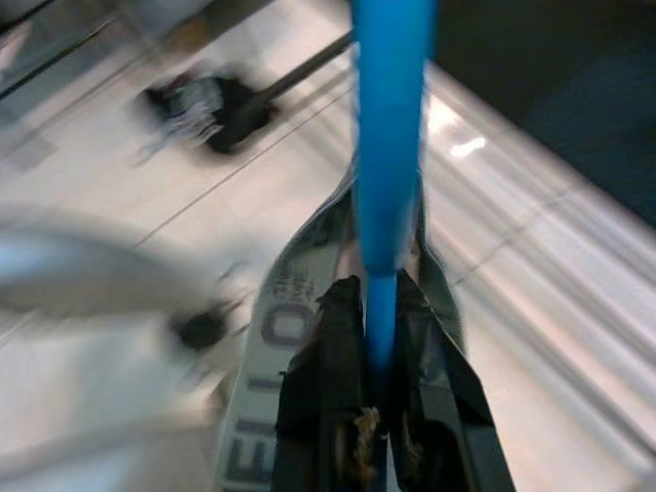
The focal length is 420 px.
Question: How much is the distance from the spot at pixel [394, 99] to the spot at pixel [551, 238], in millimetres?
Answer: About 875 millimetres.

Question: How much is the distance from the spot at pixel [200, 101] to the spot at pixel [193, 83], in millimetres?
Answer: About 72 millimetres.

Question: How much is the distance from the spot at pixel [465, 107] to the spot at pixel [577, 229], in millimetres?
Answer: About 367 millimetres.

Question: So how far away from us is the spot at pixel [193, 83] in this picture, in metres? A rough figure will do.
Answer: About 1.08 metres.

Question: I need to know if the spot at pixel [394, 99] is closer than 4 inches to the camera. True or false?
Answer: True.

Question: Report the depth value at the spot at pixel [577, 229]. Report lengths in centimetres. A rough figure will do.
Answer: About 81 centimetres.

